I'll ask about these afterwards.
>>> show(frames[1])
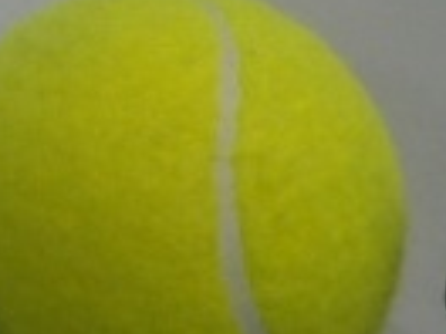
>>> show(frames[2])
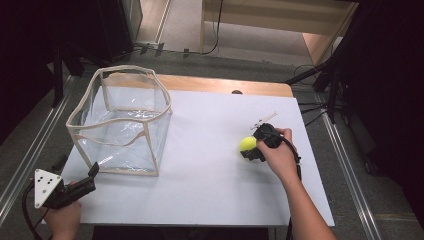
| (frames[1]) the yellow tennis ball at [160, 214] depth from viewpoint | 7.7 cm |
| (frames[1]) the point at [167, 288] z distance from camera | 7.7 cm |
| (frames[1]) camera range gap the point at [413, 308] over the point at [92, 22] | 6.0 cm |
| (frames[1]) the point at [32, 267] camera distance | 7.7 cm |
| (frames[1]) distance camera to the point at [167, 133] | 7.8 cm |
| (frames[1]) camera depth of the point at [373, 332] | 9.4 cm |
